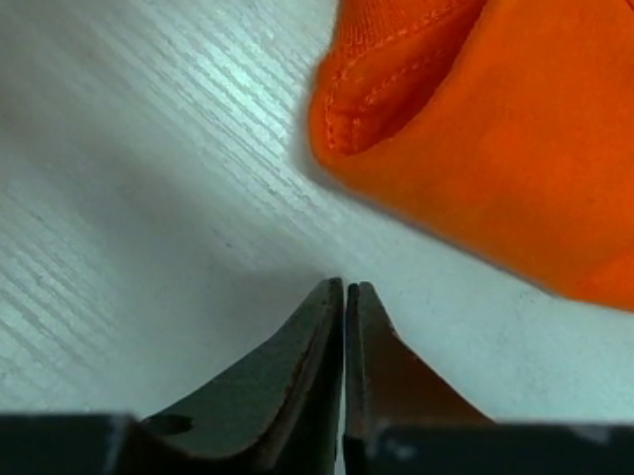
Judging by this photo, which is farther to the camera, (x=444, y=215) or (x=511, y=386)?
(x=511, y=386)

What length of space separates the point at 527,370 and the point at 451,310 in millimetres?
27

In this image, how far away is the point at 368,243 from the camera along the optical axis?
0.161 meters

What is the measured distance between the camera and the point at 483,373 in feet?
0.562

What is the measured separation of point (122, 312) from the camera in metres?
0.151

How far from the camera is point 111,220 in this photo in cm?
14.8

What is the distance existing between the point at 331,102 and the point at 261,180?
23mm

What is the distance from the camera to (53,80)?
5.59 inches

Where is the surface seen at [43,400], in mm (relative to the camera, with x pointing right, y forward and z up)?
(-57, 149, -34)

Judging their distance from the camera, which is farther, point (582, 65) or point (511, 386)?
point (511, 386)

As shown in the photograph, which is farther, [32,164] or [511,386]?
[511,386]

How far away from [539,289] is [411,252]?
0.037 metres

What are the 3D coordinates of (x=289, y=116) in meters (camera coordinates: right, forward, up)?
(-0.006, 0.153, 0.027)

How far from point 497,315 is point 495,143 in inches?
1.81

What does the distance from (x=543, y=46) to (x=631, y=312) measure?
7.3 centimetres

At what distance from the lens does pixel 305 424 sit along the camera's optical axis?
0.248ft

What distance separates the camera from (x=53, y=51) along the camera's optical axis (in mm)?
141

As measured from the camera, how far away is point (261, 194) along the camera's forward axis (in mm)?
154

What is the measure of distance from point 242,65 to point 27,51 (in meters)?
0.042

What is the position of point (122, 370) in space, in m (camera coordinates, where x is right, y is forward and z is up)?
(-0.041, 0.152, -0.028)

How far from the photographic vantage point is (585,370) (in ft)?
0.583
